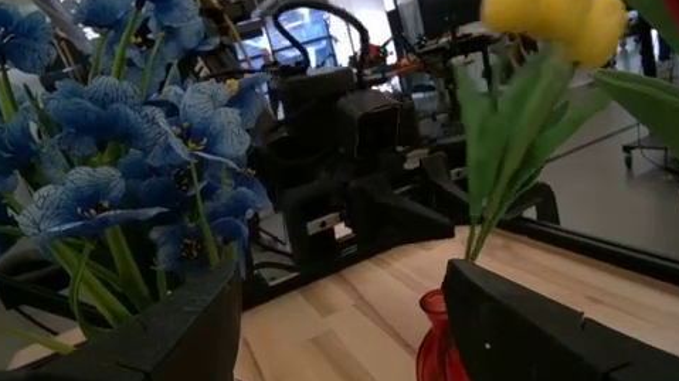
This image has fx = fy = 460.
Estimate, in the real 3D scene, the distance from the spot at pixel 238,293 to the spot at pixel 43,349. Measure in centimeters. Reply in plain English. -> Approximately 70.9 cm.
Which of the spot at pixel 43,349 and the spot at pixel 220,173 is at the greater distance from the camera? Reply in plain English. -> The spot at pixel 43,349 is deeper.
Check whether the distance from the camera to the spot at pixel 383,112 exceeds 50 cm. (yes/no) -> No.
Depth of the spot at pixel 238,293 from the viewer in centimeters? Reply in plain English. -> About 9.9 cm from the camera.
